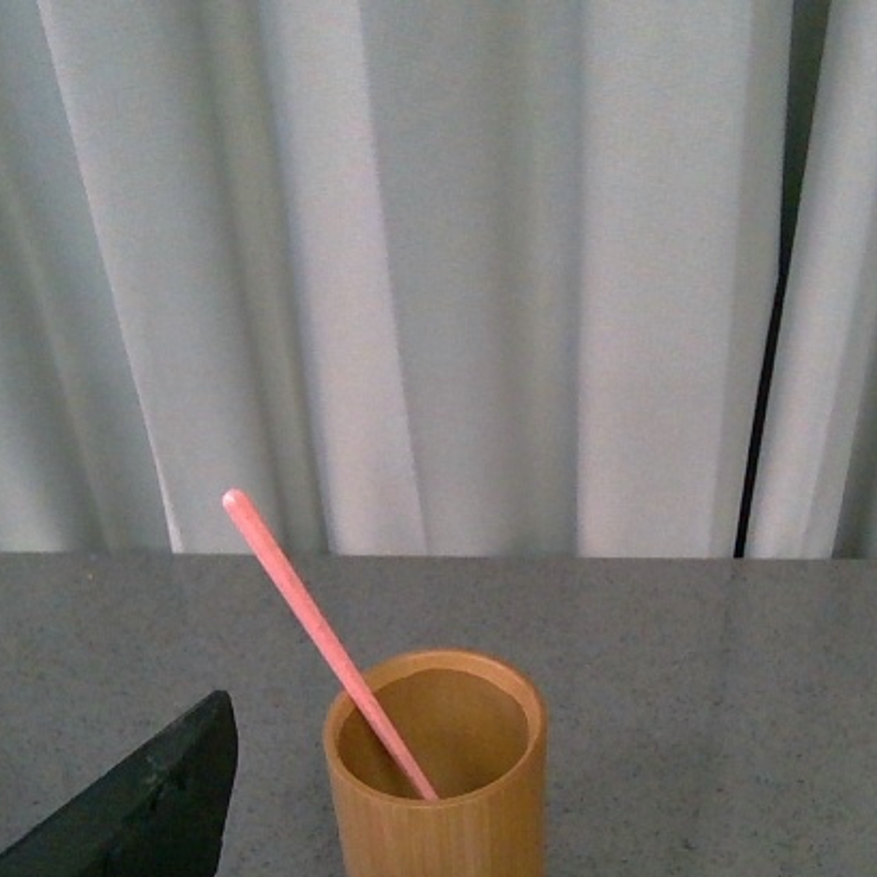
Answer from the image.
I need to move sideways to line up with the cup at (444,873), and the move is 3 cm left.
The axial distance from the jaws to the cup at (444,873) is 12 cm.
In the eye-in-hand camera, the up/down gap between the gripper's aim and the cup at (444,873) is 18 cm down.
